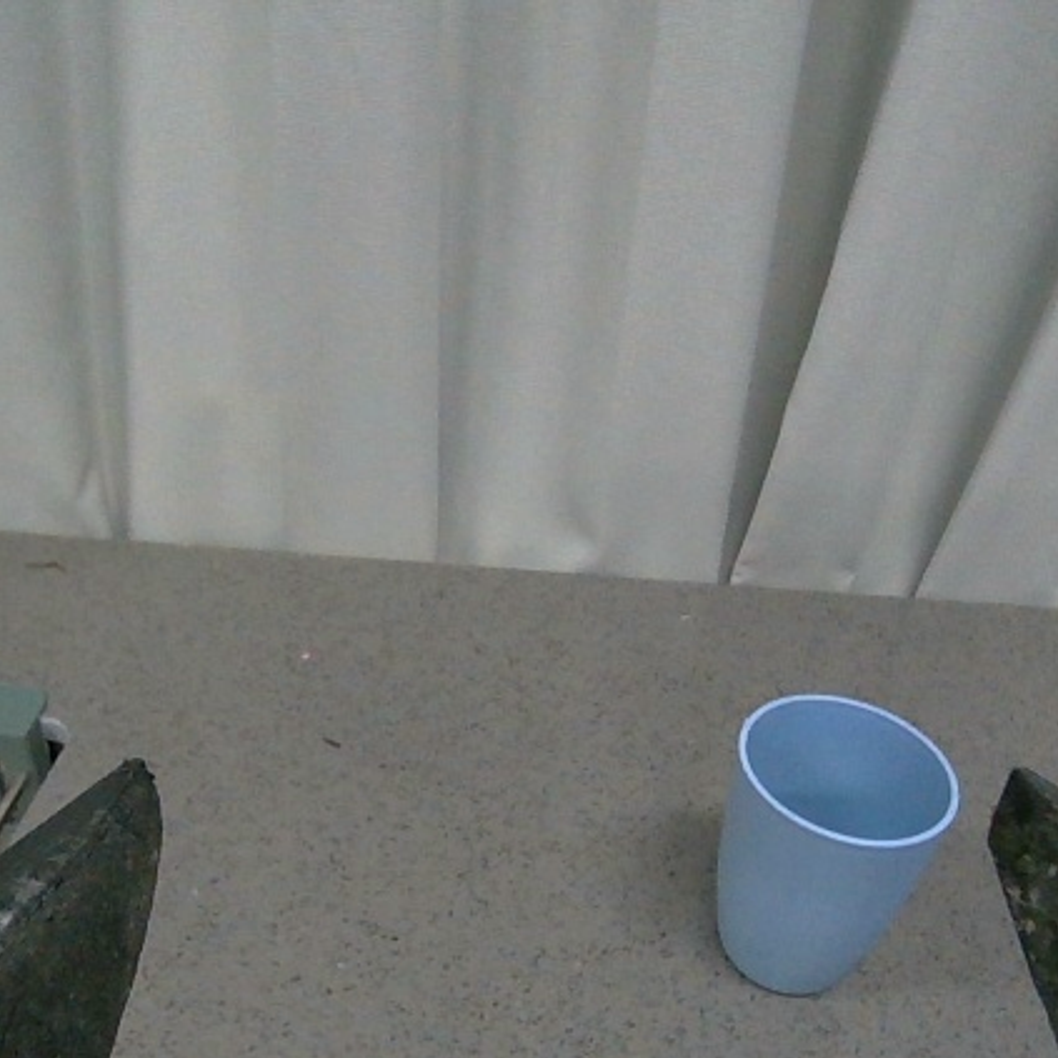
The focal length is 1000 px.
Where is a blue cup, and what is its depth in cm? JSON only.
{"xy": [841, 806], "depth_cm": 41.6}
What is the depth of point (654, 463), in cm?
62.2
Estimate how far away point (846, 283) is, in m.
0.543
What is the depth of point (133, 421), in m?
0.629
